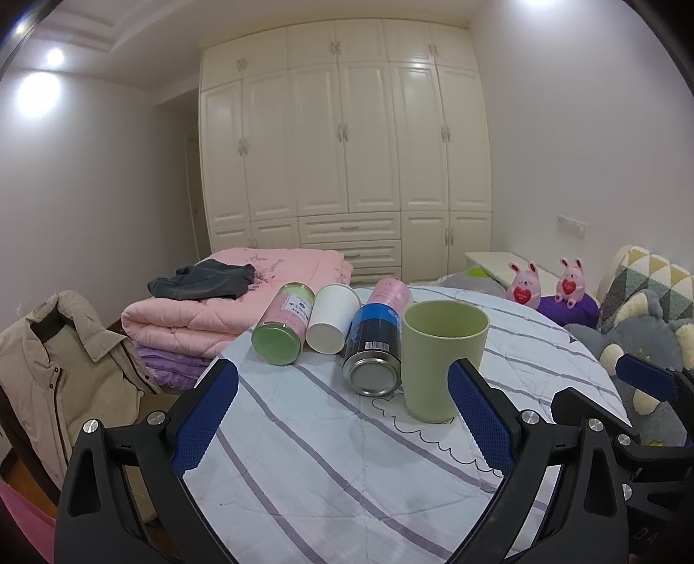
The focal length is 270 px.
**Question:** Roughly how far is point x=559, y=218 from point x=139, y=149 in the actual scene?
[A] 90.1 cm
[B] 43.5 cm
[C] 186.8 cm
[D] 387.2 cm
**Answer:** D

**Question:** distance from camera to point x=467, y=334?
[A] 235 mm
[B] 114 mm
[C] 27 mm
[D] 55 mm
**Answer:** A

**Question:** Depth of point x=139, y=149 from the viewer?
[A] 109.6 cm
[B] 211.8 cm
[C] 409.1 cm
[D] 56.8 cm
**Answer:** B

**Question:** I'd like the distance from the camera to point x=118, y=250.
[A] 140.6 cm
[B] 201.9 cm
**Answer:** B

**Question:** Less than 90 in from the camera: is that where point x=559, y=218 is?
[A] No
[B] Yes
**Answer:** B

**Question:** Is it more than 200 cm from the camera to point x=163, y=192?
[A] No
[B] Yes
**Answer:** B

